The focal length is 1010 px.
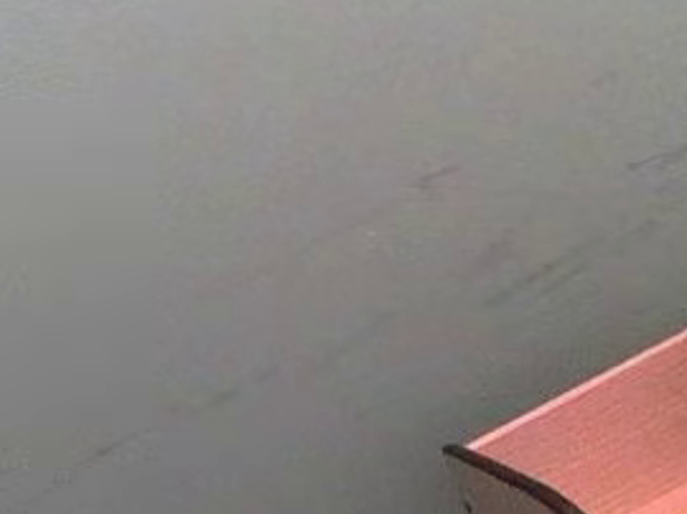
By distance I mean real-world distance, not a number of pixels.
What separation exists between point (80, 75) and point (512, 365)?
23.2cm

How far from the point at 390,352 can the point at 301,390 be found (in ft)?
0.147

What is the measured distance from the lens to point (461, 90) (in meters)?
0.457

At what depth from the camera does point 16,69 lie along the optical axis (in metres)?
0.391

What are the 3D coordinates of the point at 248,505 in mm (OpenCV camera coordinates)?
(-42, 109, 431)

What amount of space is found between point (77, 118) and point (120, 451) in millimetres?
136

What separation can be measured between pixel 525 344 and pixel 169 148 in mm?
189

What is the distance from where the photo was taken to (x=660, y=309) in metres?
0.501

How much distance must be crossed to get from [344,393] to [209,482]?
71 mm

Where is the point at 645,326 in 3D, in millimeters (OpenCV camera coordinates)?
(149, 35, 498)

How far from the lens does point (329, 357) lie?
1.448 feet

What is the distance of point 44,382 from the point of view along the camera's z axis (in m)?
0.398

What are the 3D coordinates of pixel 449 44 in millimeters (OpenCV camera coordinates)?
(46, -92, 453)

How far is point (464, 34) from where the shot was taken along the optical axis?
1.497 ft

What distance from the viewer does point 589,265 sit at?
485 mm

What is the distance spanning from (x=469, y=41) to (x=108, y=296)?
0.194m

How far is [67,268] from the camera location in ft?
1.313

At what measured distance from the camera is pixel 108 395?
408 millimetres
